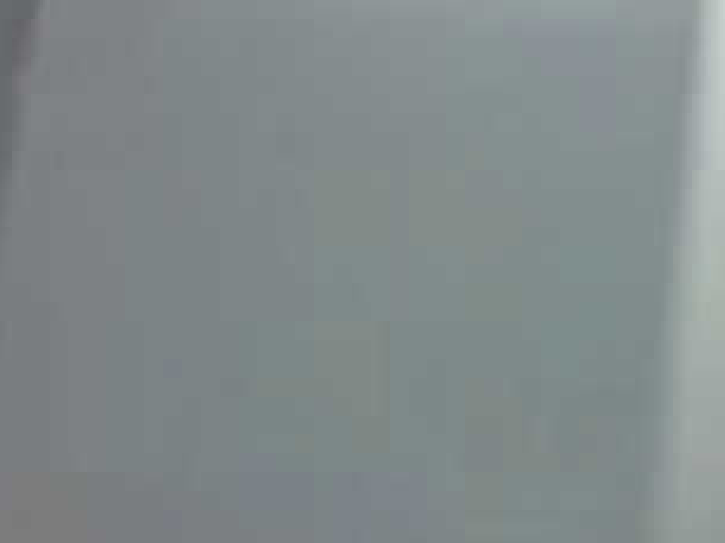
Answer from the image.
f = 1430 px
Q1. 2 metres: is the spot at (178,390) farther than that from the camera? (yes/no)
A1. no

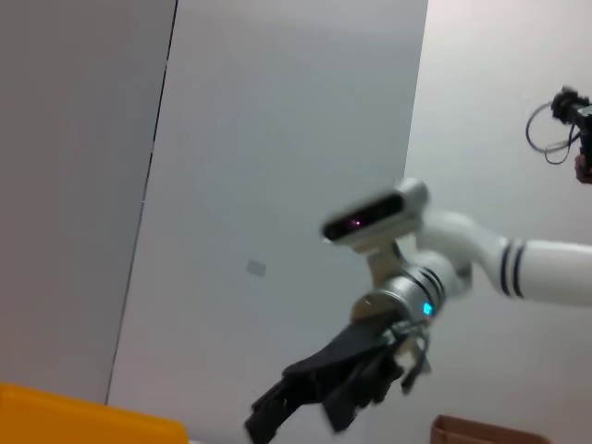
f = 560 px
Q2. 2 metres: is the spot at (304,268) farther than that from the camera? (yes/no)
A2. no

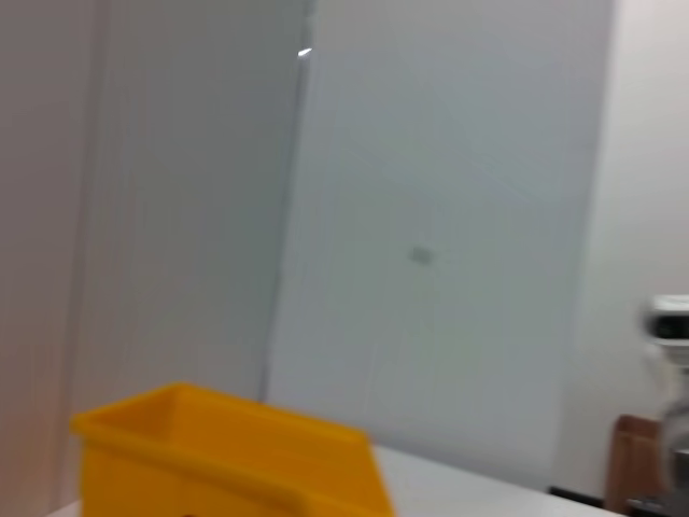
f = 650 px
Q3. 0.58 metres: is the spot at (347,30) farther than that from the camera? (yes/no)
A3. yes

